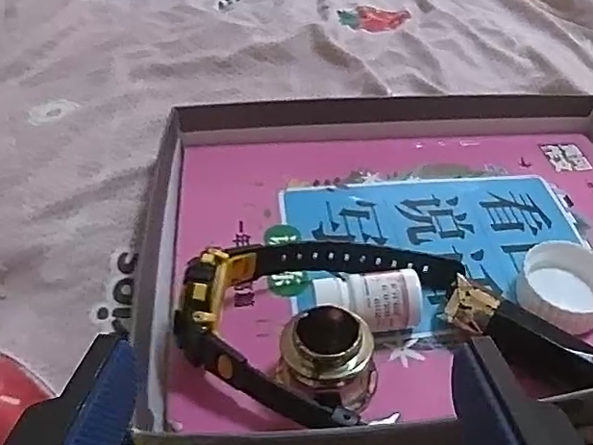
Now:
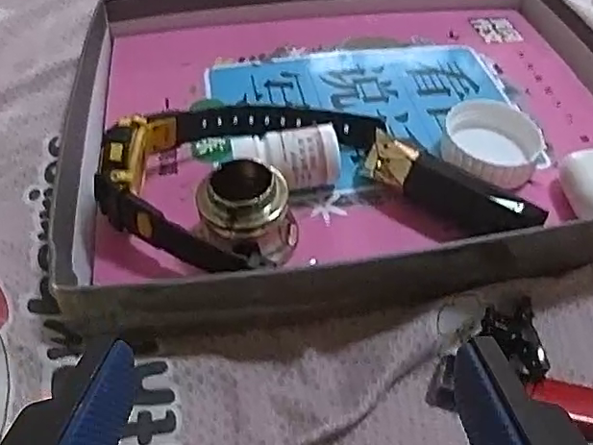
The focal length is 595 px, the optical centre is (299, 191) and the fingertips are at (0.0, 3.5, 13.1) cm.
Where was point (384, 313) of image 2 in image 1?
out of view
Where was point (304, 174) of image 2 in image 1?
[385, 319]
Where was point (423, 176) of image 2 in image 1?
[501, 325]
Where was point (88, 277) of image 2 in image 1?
[162, 412]
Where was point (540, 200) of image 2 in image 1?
out of view
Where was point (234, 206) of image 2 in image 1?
[320, 357]
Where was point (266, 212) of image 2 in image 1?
[351, 365]
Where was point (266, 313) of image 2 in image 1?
out of view
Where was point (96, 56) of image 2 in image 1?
[168, 170]
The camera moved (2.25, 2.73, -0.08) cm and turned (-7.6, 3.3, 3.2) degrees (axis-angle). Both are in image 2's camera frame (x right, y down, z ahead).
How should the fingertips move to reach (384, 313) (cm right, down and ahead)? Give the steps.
Same point in image 1: out of view, so can't triangulate
Estimated depth ≈ 23.7 cm
Right of the camera ≈ 3.5 cm
Down from the camera ≈ 5.0 cm
Offset = (right, down, depth) - fingertips = (3.5, 5.0, 23.7) - (0.0, 3.5, 13.1) = (3.5, 1.5, 10.6) cm
Between the fingers? no
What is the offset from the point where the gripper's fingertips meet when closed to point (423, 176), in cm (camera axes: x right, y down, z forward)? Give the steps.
Same point in image 1: (501, 325)
Lens distortion: too large to triangulate
Estimated depth ≈ 25.3 cm
Right of the camera = (x - centre x) · depth / focal length = (423 - 299) · 25.3 / 595 = 5.3 cm
Down from the camera = (y - centre y) · depth / focal length = (176 - 191) · 25.3 / 595 = -0.6 cm
Offset = (right, down, depth) - fingertips = (5.3, -0.6, 25.3) - (0.0, 3.5, 13.1) = (5.3, -4.1, 12.2) cm
Between the fingers? no
